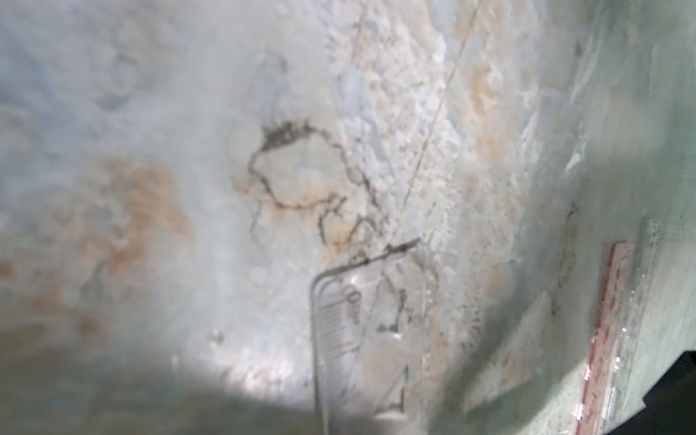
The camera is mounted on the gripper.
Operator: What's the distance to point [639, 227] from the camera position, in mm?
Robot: About 210 mm.
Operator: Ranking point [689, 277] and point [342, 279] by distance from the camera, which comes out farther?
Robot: Point [689, 277].
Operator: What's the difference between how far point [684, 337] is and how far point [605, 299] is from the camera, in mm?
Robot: About 172 mm.
